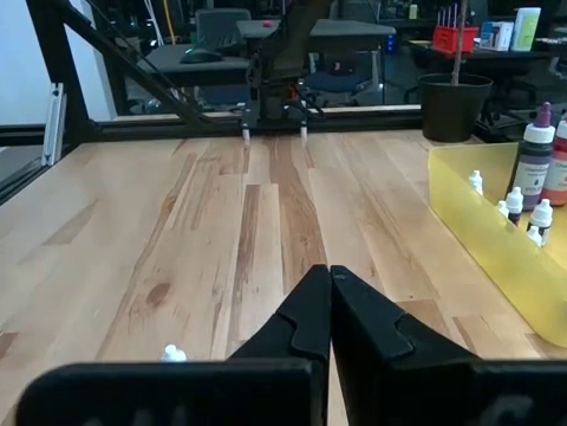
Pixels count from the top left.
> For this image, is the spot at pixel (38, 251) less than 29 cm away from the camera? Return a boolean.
false
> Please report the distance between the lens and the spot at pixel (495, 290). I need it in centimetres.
approximately 32.4 cm
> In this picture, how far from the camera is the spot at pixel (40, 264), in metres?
approximately 0.392 m
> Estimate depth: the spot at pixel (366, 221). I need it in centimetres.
approximately 43.7 cm
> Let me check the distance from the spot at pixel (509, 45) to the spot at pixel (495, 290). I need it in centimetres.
approximately 250.3 cm
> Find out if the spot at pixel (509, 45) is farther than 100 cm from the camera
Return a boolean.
true
